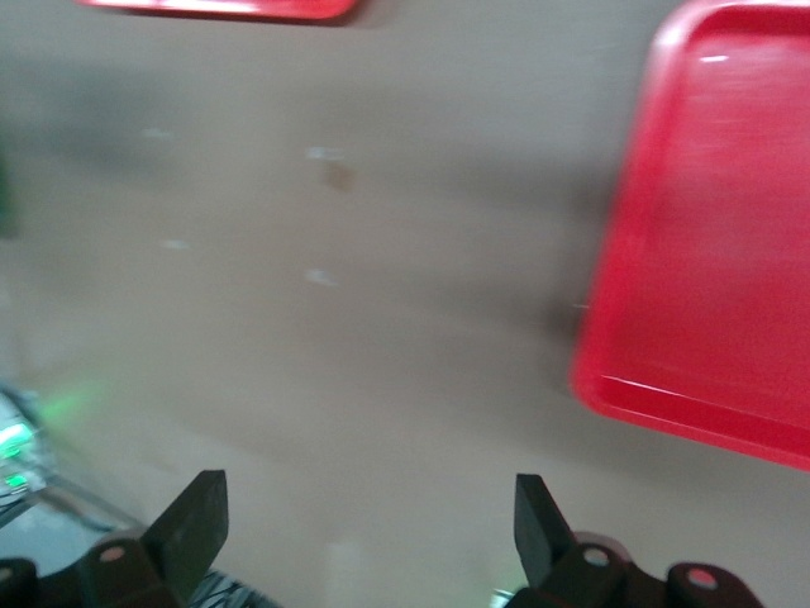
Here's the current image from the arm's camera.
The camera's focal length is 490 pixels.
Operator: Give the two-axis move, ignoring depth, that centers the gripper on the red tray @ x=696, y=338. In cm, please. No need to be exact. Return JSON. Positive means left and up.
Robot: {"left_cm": -26, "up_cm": 0}
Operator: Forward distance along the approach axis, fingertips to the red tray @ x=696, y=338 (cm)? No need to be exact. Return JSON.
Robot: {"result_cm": 25}
